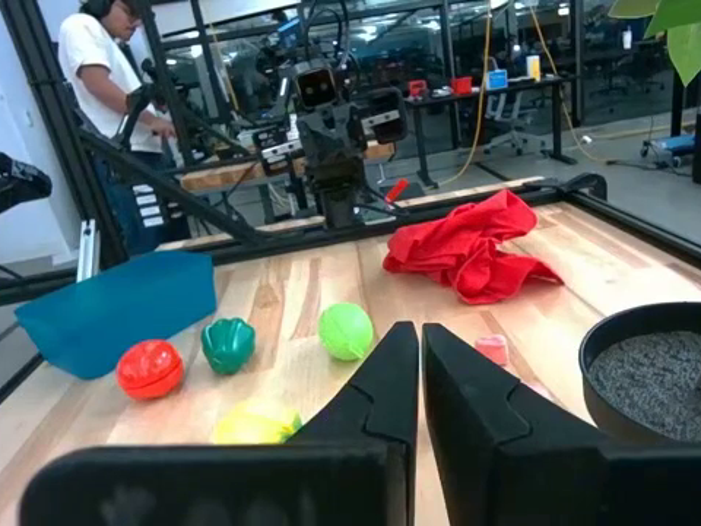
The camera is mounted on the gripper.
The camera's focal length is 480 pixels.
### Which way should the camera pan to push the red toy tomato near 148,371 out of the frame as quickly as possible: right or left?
Right

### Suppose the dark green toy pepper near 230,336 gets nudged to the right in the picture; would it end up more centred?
Yes

